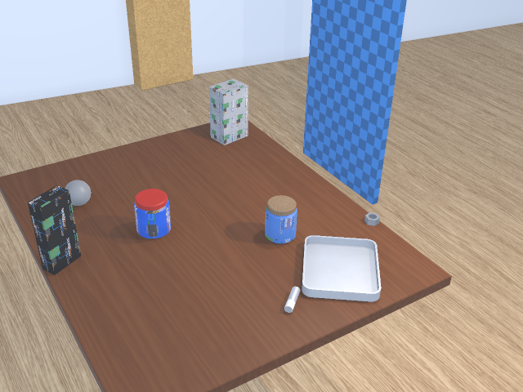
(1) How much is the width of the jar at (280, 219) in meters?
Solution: 0.07 meters
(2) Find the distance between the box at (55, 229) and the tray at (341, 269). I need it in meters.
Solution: 0.64 meters
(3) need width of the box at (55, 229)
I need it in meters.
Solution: 0.09 meters
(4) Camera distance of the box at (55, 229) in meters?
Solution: 1.37 meters
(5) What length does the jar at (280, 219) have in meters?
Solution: 0.11 meters
